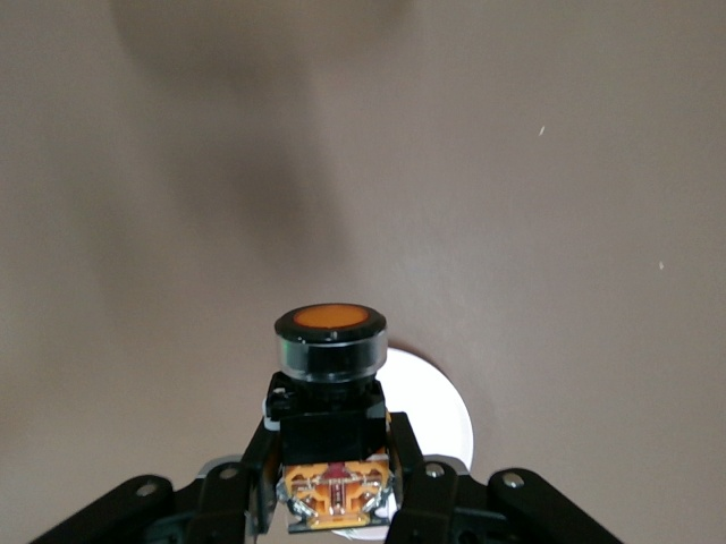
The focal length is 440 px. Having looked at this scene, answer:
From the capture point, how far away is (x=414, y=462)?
12.1 cm

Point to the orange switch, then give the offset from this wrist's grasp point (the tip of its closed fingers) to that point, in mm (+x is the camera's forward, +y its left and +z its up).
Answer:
(331, 391), offset (-35, -1, 25)

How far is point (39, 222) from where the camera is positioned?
390 mm

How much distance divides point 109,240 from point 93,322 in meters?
0.077

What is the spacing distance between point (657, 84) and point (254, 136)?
0.360 metres

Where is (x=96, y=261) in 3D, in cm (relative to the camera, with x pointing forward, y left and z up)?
(39.5, 24.3, 1.1)

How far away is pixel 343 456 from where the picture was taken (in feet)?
0.432

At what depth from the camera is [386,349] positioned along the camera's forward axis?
13.8cm

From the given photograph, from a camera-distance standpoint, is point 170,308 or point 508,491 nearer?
point 508,491

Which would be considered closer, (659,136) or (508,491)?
(508,491)

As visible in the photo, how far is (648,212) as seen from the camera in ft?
1.305

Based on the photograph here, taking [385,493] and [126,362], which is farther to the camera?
[126,362]

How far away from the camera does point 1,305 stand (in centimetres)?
39.8

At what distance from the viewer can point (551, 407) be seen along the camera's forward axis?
16.38 inches

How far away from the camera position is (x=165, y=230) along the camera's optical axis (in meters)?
0.393

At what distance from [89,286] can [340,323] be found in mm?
358

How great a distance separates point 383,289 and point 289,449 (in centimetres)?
27.6

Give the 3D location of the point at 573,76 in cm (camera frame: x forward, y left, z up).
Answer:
(38.4, -18.3, 17.5)
